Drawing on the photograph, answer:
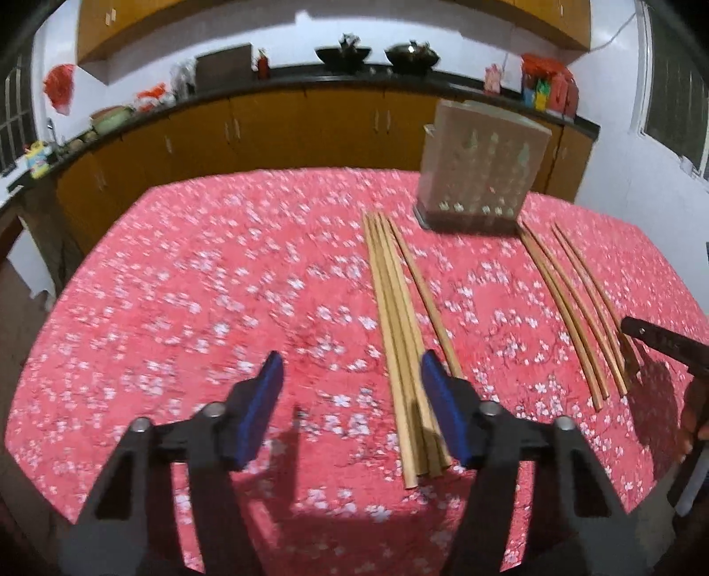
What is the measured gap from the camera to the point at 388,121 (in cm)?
117.7

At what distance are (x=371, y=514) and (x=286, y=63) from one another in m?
2.026

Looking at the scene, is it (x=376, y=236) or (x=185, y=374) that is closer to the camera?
(x=185, y=374)

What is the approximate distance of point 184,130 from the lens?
3.468ft

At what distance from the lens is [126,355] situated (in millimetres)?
162

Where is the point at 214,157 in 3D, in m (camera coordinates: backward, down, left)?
(-1.205, -0.712, 0.751)

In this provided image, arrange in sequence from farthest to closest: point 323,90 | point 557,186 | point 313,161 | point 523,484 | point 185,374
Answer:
1. point 557,186
2. point 313,161
3. point 323,90
4. point 185,374
5. point 523,484

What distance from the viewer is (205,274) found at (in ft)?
0.758

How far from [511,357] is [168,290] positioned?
0.303 metres

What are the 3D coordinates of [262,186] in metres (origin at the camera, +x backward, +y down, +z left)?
(-0.362, -0.150, 0.133)

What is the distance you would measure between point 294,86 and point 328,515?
143.5cm

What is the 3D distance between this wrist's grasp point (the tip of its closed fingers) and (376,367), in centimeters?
5.0

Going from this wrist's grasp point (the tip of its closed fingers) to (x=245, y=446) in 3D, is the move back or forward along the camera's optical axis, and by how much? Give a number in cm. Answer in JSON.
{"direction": "back", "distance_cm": 6.7}

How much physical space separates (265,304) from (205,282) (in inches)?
2.73

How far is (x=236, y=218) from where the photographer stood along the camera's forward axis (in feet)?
0.987

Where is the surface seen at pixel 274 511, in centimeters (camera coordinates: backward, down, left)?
(-10.6, 12.1, 4.3)

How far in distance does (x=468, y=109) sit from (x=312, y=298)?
218mm

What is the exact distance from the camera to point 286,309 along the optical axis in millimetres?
206

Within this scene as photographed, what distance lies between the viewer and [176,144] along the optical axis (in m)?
1.100

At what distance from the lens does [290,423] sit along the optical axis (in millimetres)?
145

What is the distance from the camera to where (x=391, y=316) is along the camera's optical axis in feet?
0.658

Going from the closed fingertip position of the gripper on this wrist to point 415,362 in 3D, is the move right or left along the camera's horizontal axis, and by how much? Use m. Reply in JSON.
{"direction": "right", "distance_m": 0.041}

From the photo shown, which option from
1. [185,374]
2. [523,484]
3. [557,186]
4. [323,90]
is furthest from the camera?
[557,186]

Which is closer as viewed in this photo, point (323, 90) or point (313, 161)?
point (323, 90)

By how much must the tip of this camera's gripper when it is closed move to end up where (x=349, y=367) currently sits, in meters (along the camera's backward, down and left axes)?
(-0.044, 0.017, 0.003)

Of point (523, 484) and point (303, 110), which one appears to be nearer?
point (523, 484)

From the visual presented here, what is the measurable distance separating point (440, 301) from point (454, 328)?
29mm
